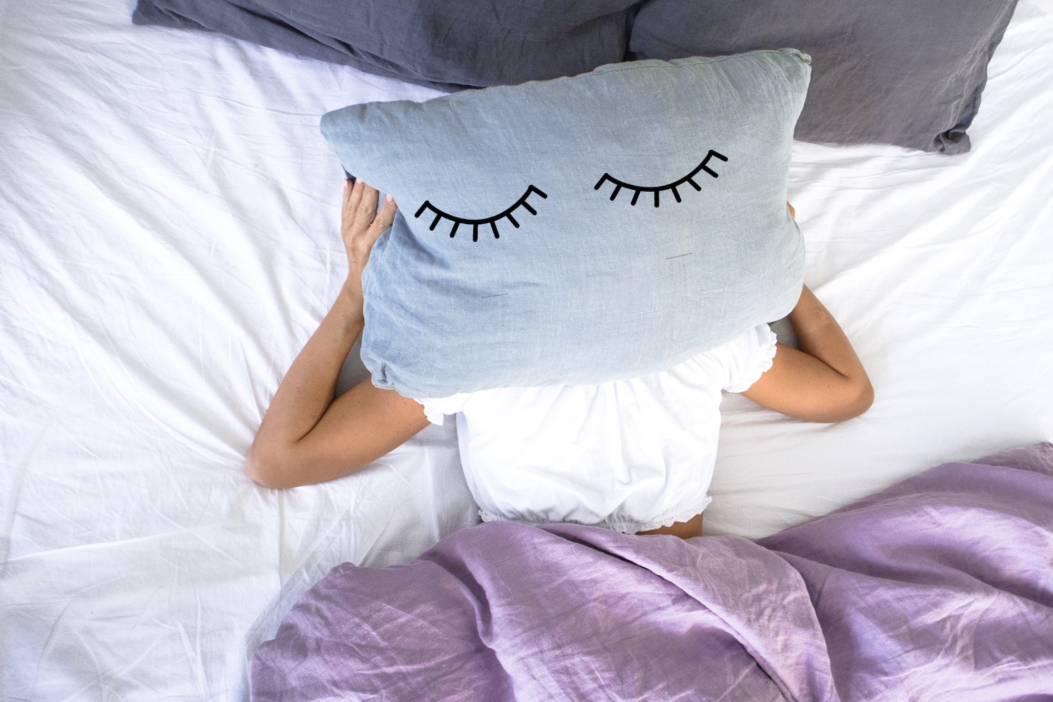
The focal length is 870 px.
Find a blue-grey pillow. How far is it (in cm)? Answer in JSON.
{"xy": [578, 221], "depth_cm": 93.4}
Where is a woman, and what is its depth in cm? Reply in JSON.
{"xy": [569, 416], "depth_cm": 112.2}
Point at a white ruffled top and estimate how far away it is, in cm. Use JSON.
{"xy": [603, 442], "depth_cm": 113.2}
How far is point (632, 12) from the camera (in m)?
1.295
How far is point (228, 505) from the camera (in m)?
1.145
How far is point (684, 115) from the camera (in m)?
0.958
